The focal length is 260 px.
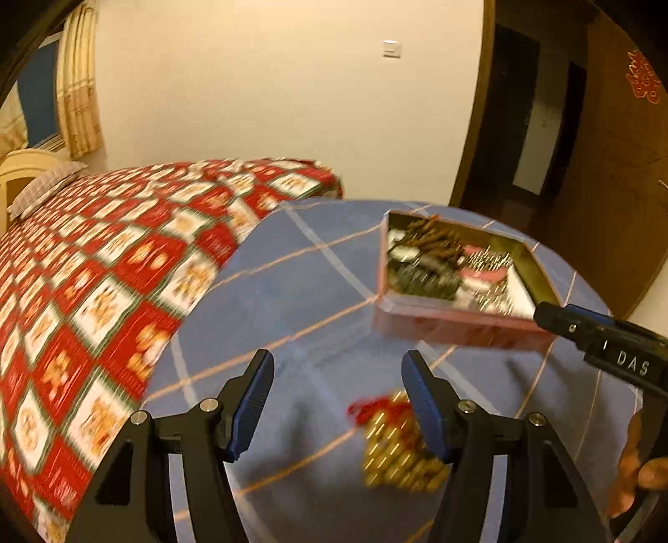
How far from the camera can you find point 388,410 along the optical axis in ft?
0.493

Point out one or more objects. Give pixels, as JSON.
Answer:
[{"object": "red patterned cover", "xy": [104, 272]}, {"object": "wooden door", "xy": [618, 167]}]

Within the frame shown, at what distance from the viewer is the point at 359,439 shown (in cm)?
15.1

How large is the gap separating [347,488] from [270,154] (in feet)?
5.291

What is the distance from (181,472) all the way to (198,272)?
0.213 metres

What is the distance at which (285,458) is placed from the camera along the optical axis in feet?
0.443

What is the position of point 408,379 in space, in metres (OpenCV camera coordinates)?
(0.032, 0.041, 0.108)

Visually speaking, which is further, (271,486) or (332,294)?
(332,294)

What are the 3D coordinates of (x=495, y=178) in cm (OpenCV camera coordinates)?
(187.8, -128.7, 240.4)

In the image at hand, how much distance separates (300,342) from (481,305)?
0.618 feet

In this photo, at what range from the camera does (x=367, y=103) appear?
1065 mm

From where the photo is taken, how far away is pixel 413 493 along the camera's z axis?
121mm

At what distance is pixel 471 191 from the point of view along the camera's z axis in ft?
7.382

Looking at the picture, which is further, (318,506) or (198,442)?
(318,506)

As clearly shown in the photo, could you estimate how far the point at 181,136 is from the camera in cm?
134.5

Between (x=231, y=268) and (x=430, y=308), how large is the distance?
0.642ft

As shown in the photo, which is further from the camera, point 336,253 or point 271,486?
point 336,253

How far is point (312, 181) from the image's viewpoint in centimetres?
47.3
